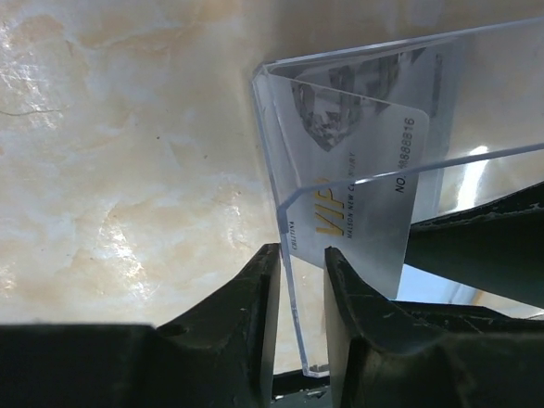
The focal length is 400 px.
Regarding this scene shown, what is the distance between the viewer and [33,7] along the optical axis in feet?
0.353

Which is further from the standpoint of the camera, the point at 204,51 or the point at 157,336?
the point at 204,51

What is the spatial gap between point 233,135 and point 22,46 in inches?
2.56

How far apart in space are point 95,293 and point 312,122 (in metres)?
0.131

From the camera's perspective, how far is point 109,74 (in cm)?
12.2

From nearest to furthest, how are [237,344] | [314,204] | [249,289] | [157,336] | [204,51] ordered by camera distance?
[157,336], [237,344], [249,289], [204,51], [314,204]

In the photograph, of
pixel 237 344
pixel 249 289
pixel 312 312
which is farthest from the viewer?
pixel 312 312

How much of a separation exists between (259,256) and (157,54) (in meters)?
0.069

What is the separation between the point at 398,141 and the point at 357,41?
0.035 meters

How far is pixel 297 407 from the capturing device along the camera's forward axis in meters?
0.337

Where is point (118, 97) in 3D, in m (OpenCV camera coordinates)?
(-0.048, -0.033, 0.128)

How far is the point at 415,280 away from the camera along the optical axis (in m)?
0.214

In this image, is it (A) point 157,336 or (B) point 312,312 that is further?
(B) point 312,312

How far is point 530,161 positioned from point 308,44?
0.407 ft

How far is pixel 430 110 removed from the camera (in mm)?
148

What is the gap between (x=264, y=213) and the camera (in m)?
0.173

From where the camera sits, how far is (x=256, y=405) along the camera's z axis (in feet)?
0.340

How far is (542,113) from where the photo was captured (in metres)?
0.158

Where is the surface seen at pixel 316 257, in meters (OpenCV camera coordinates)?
(0.018, 0.022, 0.163)

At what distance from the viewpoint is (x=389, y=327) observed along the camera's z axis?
2.91 inches

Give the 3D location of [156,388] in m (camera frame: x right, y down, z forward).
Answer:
(-0.013, 0.020, 0.044)
